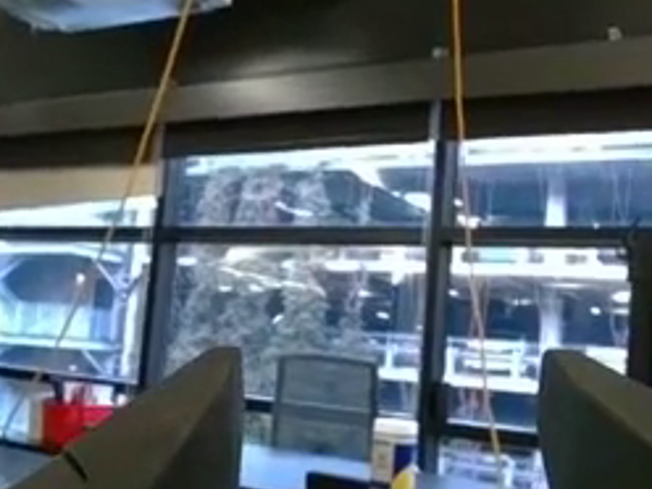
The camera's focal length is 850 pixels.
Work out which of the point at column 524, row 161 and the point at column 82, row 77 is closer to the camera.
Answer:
The point at column 524, row 161
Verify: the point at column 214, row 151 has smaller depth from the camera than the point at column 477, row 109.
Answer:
Nope
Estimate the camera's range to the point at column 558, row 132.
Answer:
3.37m
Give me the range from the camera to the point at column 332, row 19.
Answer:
3.80m
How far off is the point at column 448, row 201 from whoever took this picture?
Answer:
3.55m
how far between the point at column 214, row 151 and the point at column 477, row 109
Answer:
1.33m
